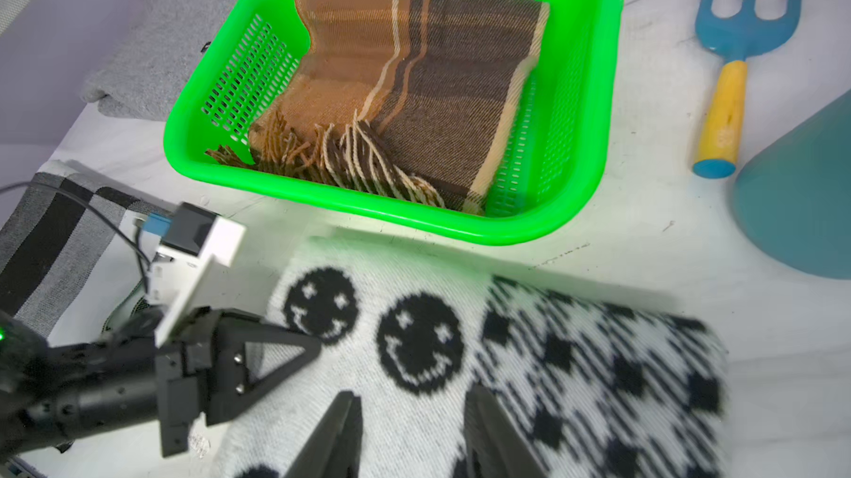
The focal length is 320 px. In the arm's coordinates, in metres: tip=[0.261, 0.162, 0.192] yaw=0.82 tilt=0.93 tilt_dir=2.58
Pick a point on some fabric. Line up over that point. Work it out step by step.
Fabric: pixel (605, 378)
Where the gripper would land: (461, 399)
Offset right in the image ≈ 0.097 m
Offset up in the image ≈ 0.014 m
Image right, in the arm's axes = (cos(yaw), sin(yaw)) = (cos(0.82), sin(0.82)) = (0.682, 0.731)
Image up, in the arm's axes = (-sin(yaw), cos(yaw)) = (-0.731, 0.682)
Move = offset right * image right + offset up * image up = 0.097 * (0.682, 0.731) + 0.014 * (-0.731, 0.682) = (0.056, 0.080) m
New position = tip + move = (0.261, 0.162) + (0.056, 0.080) = (0.317, 0.242) m
Distance to move = sqrt(0.056^2 + 0.080^2) = 0.098 m
Lined up to begin with (within 0.02 m)? 0.098 >= 0.02, so no
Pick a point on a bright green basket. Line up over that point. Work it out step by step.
Bright green basket: pixel (536, 160)
Where the gripper would land: (461, 399)
Offset right in the image ≈ 0.079 m
Offset up in the image ≈ 0.188 m
Image right, in the arm's axes = (cos(yaw), sin(yaw)) = (cos(0.82), sin(0.82)) = (0.682, 0.731)
Image up, in the arm's axes = (-sin(yaw), cos(yaw)) = (-0.731, 0.682)
Move = offset right * image right + offset up * image up = 0.079 * (0.682, 0.731) + 0.188 * (-0.731, 0.682) = (-0.084, 0.186) m
New position = tip + move = (0.261, 0.162) + (-0.084, 0.186) = (0.177, 0.348) m
Distance to move = sqrt((-0.084)^2 + 0.186^2) = 0.204 m
Lined up to begin with (within 0.02 m)? 0.204 >= 0.02, so no
